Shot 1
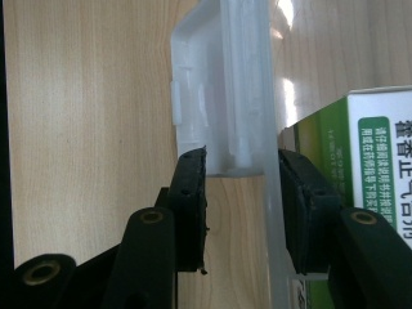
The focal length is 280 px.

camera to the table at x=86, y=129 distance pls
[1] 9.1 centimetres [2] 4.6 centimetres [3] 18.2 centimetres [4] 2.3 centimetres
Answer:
3
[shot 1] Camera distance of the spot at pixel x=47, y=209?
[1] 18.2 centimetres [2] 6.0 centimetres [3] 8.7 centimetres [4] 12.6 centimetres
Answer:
1
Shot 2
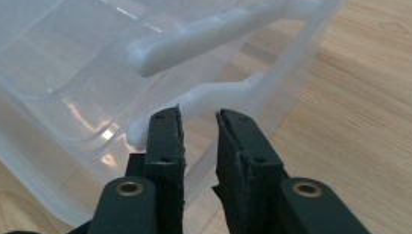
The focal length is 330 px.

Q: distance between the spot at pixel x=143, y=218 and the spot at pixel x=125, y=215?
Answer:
0.4 centimetres
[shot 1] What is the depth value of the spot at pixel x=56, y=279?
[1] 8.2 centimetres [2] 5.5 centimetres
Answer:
2
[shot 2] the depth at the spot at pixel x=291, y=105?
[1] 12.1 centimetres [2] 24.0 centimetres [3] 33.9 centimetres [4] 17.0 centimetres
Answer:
2
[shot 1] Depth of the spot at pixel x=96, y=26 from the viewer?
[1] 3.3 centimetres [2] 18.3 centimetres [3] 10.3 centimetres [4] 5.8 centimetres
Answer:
2
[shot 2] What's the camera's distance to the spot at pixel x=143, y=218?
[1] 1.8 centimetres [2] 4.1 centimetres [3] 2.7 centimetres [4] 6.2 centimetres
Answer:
4
